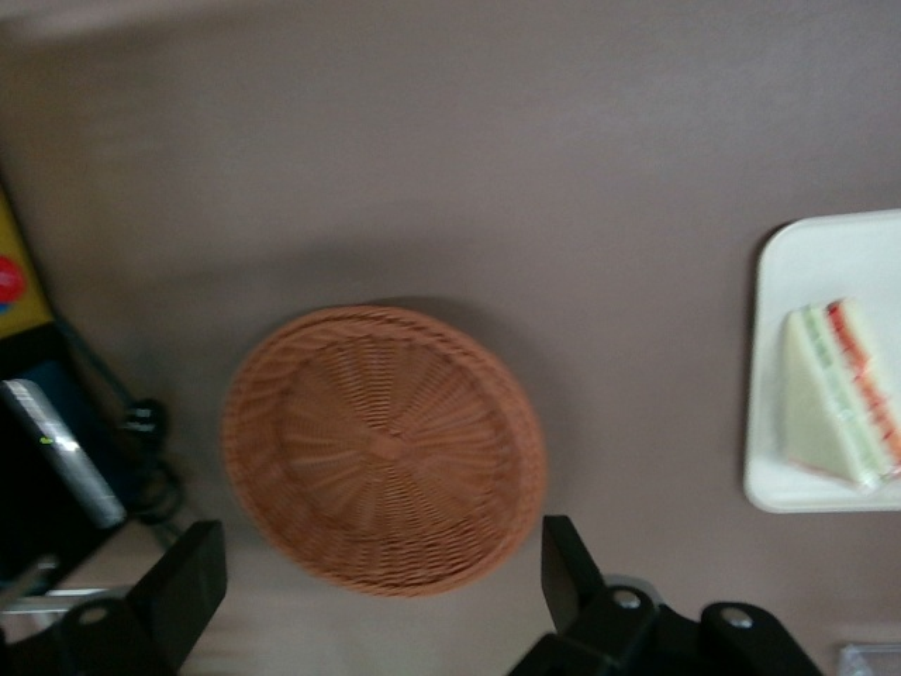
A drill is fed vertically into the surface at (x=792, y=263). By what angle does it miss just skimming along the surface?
88°
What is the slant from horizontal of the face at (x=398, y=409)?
2°
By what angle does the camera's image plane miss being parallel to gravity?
70°
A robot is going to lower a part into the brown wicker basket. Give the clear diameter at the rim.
0.274 m
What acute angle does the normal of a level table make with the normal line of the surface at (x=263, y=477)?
56°
